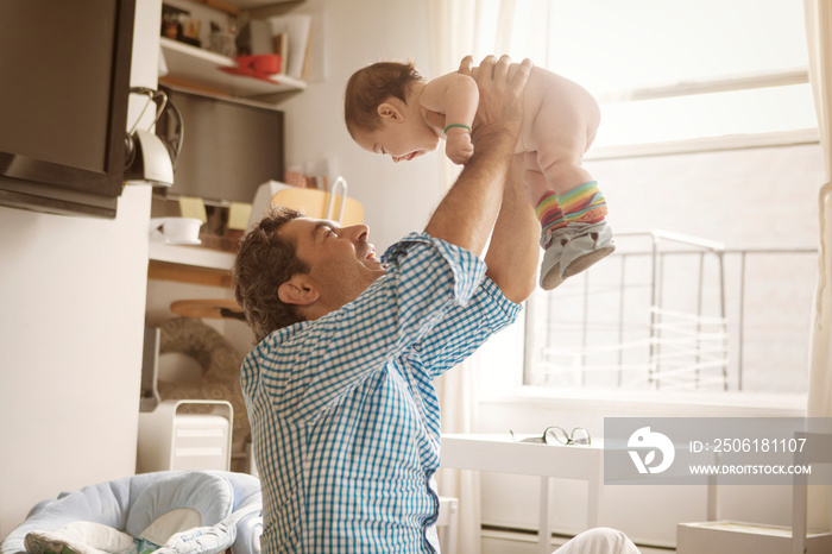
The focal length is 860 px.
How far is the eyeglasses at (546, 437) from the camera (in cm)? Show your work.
Opposite edges: (509, 432), (591, 437)
Physical size ≈ 21.8 cm
Size in pixels = sqrt((591 - 509)^2 + (437 - 432)^2) = 82 px
Depth = focal length * physical size / size in pixels = 860 * 21.8 / 82 = 228.6 cm
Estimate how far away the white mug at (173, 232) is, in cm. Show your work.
Opposite edges: (149, 229), (200, 231)
Physical size ≈ 17.1 cm
Size in pixels = sqrt((200 - 149)^2 + (231 - 229)^2) = 51 px
Depth = focal length * physical size / size in pixels = 860 * 17.1 / 51 = 288.4 cm
